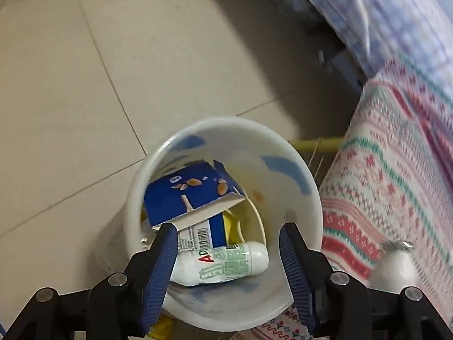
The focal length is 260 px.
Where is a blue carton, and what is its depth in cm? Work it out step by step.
Pixel: (199, 191)
Endpoints: (147, 215), (230, 177)
Size in the image = sqrt((230 - 147)^2 + (215 - 177)^2) = 91 px
Real size ≈ 9.7 cm
Depth = focal length * real size / size in the image = 260 * 9.7 / 91 = 27.7 cm
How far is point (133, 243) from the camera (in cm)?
17.7
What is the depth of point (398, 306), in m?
0.061
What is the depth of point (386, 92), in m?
0.366
